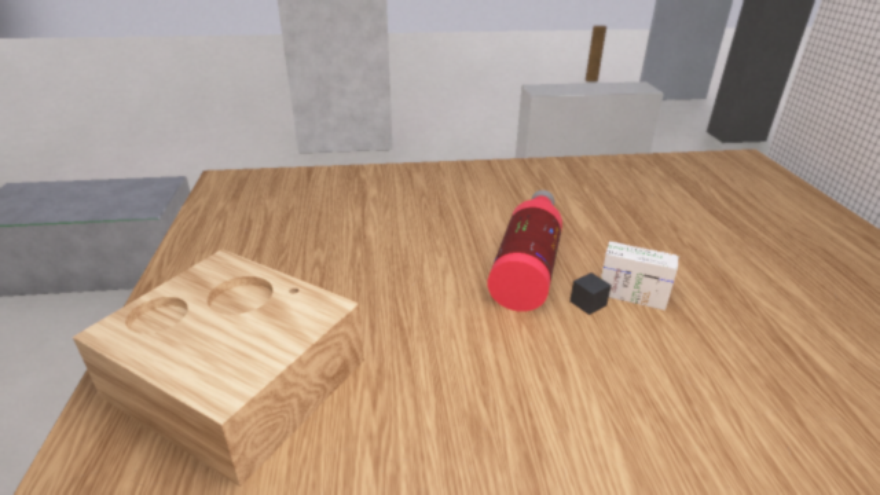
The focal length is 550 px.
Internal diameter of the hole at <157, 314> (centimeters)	4.8
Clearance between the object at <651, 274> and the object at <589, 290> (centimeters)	0.6
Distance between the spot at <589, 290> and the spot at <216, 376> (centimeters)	35.2
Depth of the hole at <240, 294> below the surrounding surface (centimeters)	1.0
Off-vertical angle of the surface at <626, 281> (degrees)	0
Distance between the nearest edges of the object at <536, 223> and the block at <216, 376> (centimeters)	14.4
